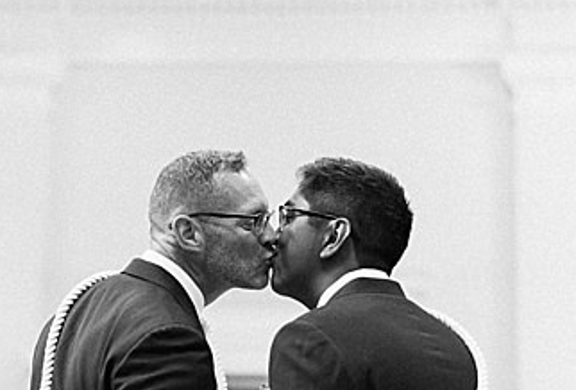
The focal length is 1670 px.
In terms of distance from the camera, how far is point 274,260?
3919 millimetres

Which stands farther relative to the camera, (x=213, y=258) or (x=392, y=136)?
(x=392, y=136)

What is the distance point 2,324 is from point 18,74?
2203 millimetres

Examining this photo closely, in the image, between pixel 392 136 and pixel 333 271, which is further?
pixel 392 136

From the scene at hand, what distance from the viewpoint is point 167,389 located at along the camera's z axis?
3575mm

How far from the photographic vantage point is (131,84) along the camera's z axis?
15.0 meters

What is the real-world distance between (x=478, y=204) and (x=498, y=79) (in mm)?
1140

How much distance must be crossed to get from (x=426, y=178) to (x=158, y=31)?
2.71m

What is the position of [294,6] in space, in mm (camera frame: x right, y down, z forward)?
(54, -1659, 14755)

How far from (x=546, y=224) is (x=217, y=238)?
35.4 feet

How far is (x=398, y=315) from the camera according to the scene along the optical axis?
369cm

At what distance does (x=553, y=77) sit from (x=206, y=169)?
35.6ft

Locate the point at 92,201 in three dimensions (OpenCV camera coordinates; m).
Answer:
(-1.73, 0.06, 14.72)

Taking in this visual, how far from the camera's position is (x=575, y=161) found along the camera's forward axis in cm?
1449

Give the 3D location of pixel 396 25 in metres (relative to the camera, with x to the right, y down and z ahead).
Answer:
(0.96, -1.49, 14.81)

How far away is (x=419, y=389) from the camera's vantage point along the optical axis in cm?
363

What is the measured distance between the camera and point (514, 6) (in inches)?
576

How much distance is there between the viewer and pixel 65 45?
14769 mm

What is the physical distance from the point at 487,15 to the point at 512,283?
7.77ft

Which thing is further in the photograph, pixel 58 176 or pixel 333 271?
pixel 58 176

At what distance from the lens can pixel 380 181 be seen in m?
3.82
